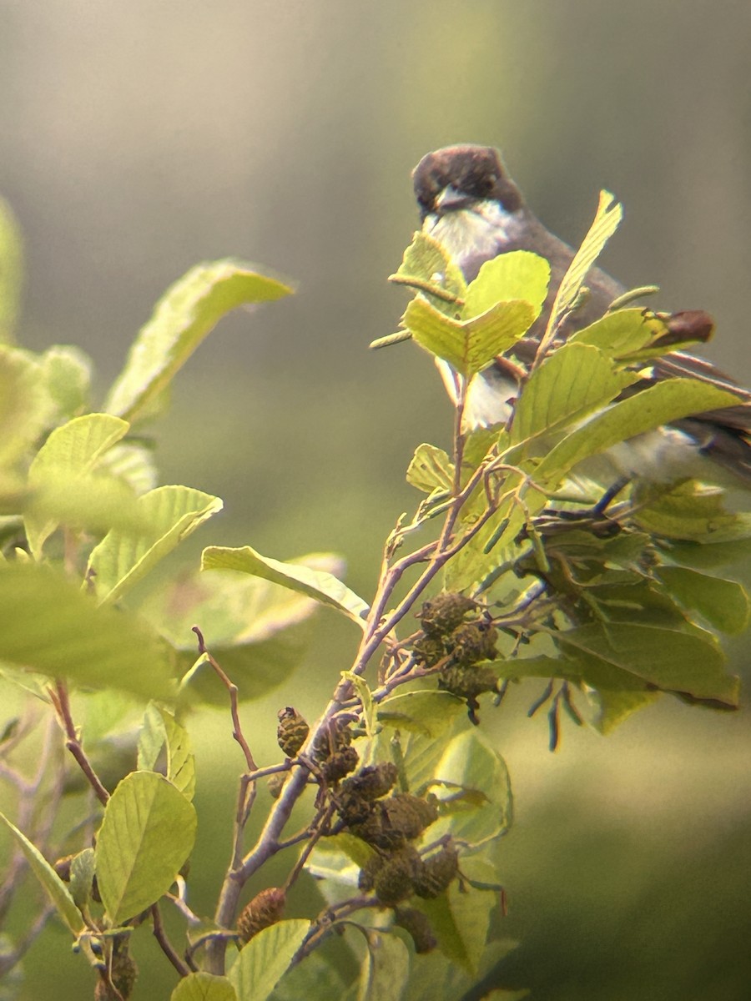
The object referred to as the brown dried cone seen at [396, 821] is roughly 19 mm long.
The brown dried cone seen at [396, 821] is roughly 11 mm across.
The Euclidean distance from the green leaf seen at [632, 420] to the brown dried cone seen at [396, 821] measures 106 mm.
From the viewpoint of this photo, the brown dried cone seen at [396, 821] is 352 mm away.
